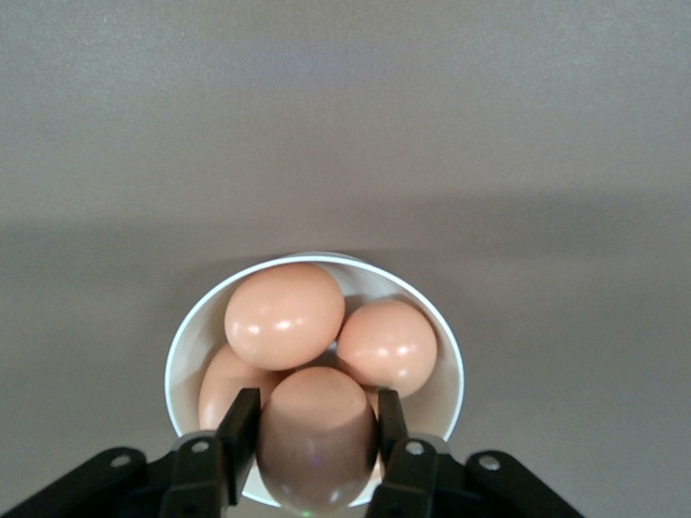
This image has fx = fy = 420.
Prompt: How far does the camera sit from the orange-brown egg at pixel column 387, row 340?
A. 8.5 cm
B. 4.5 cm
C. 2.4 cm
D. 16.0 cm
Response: D

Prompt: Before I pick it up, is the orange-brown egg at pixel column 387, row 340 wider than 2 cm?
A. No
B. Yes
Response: B

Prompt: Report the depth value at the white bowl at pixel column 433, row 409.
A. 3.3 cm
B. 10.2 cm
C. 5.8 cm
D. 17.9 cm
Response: D

